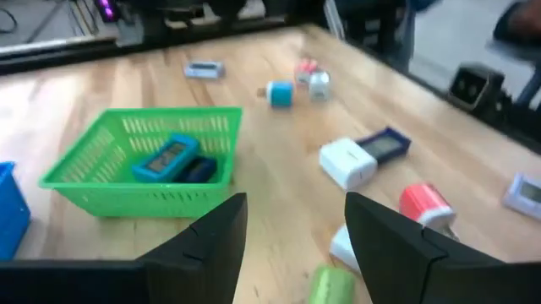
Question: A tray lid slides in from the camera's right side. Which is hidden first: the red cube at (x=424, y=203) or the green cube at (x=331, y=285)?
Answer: the red cube

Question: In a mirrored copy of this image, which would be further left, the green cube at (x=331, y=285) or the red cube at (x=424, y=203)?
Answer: the red cube

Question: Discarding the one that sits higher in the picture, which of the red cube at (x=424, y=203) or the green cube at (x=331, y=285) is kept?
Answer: the green cube

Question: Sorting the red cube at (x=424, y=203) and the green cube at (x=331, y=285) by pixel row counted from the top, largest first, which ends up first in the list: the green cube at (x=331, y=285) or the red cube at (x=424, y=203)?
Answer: the green cube

